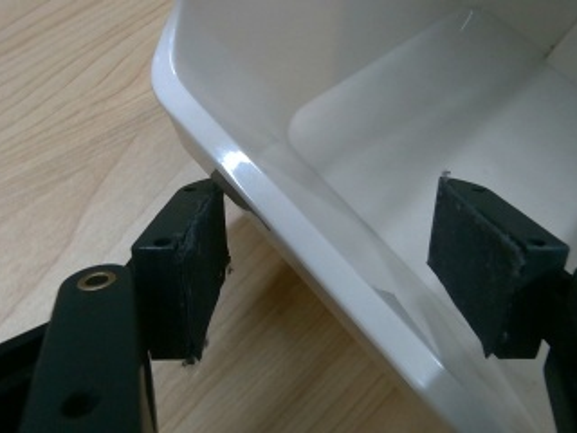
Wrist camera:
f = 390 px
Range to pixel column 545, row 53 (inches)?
6.9 inches
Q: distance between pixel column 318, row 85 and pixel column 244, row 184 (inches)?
3.7 inches
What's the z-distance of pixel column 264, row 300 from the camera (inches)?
4.9 inches
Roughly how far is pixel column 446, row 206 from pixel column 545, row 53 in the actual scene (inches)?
5.3 inches
